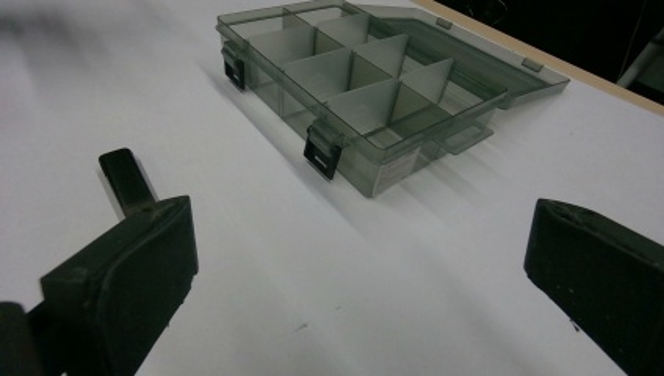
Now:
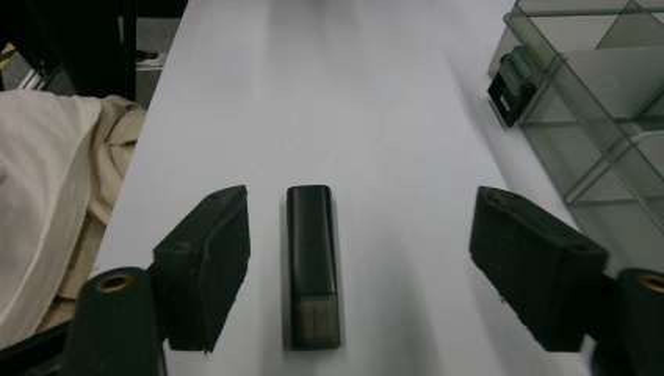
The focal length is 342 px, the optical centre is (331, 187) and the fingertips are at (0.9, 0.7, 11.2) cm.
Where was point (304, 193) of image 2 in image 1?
[112, 157]
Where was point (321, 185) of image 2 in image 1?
[123, 149]
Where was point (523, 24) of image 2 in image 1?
[225, 29]
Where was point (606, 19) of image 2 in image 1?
[276, 20]
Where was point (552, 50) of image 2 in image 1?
[241, 39]
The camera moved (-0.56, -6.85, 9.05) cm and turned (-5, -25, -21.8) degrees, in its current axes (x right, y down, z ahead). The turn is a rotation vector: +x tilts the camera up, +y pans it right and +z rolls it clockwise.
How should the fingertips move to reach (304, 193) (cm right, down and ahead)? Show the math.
Match in image 1: (112, 157)
Lens distortion: small
Without the rotation = (112, 157) rotated by (5, 25, 21.8) degrees = (308, 90)
Shift in y = 90 - 193 = -103 px
Pixels from centre = 90 - 187 = -97 px
Depth = (focal length · move down - pixels from centre · move ahead) / shift = (342 · (-6.85) - (-97) · 9.05) / (-103) = (-2342.7 - (-877.85)) / (-103) = -1464.85 / (-103) = 14.2 cm
Right of the camera = (x - centre x) · depth / focal length = (304 - 331) · 14.2 / 342 = -1.1 cm
Down from the camera = (y - centre y) · depth / focal length = (193 - 187) · 14.2 / 342 = 0.2 cm
From the fingertips = (right, down, depth) - fingertips = (-1.1, 0.2, 14.2) - (0.9, 0.7, 11.2) = (-2.0, -0.5, 3.0) cm
Would closing now pinch that exact spot? no
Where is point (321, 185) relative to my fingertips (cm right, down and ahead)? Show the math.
Match in image 1: (123, 149)
Lens distortion: small
Without the rotation = (123, 149) rotated by (5, 25, 21.8) degrees = (318, 86)
Shift in y = 86 - 185 = -99 px
Pixels from centre = 86 - 187 = -101 px
Depth = (focal length · move down - pixels from centre · move ahead) / shift = (342 · (-6.85) - (-101) · 9.05) / (-99) = (-2342.7 - (-914.05)) / (-99) = -1428.65 / (-99) = 14.4 cm
Right of the camera = (x - centre x) · depth / focal length = (321 - 331) · 14.4 / 342 = -0.4 cm
Down from the camera = (y - centre y) · depth / focal length = (185 - 187) · 14.4 / 342 = -0.1 cm
From the fingertips = (right, down, depth) - fingertips = (-0.4, -0.1, 14.4) - (0.9, 0.7, 11.2) = (-1.3, -0.8, 3.2) cm
Would closing now pinch that exact spot? no
